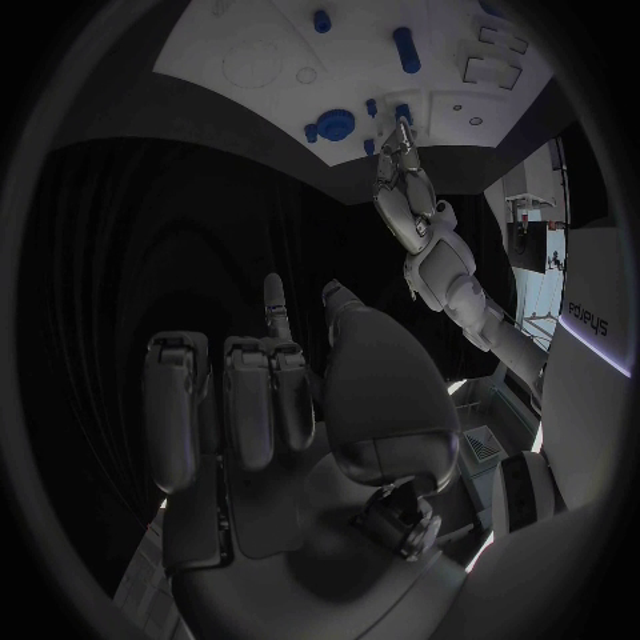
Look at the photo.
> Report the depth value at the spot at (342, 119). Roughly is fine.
20 centimeters
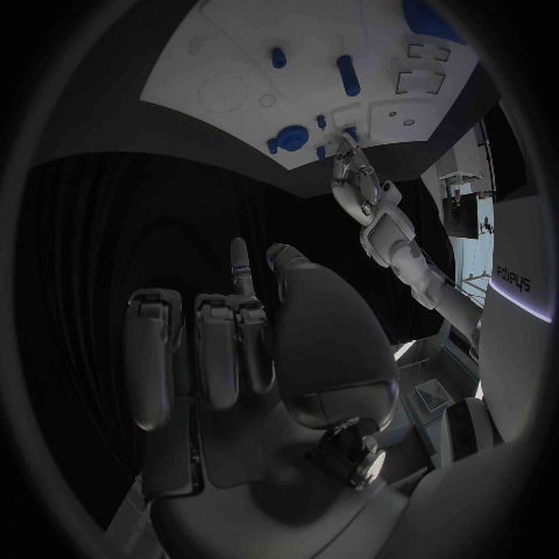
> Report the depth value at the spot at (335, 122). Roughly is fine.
21 centimeters
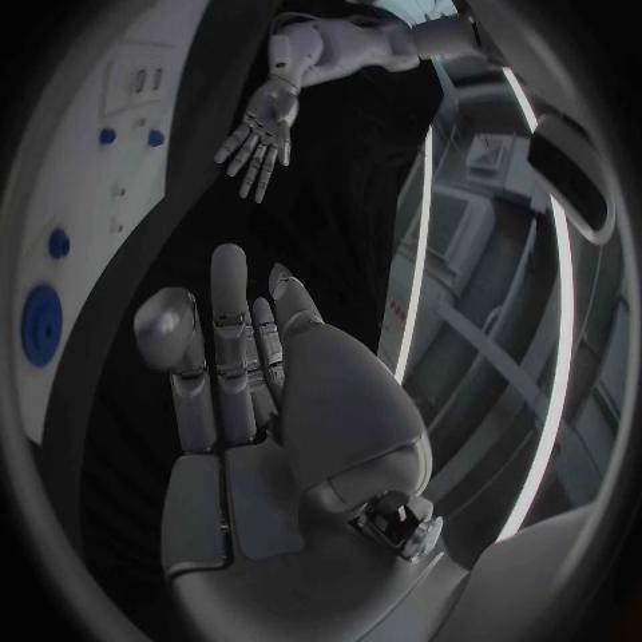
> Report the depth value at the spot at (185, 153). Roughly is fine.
26 centimeters
